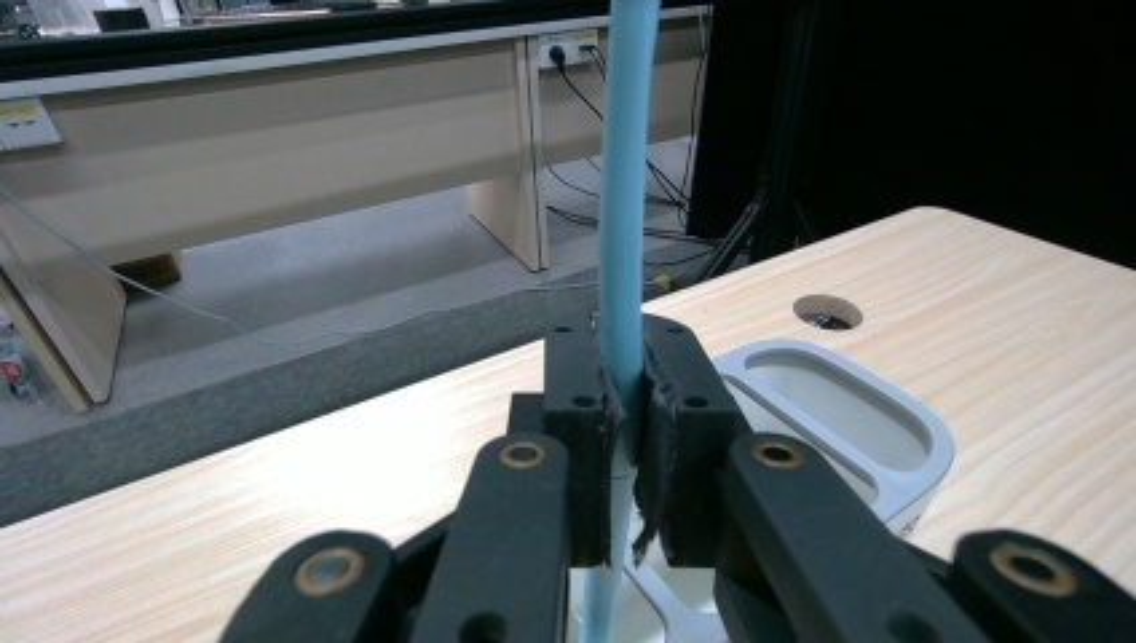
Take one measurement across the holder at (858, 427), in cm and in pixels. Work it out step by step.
True size ≈ 7.6 cm
Edge pixels: (749, 345), (935, 489)
Size in the image = √((935 - 749)² + (489 - 345)²) = 235 px
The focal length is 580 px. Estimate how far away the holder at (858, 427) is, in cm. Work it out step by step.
Distance from the camera = focal length × true size / size in the image = 580 × 7.6 / 235 = 18.8 cm
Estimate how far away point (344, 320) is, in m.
1.680
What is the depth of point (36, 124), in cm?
105.6
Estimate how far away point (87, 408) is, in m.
1.369
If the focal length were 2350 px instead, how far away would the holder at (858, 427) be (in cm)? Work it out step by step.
Distance from the camera = focal length × true size / size in the image = 2350 × 7.6 / 235 = 76.0 cm
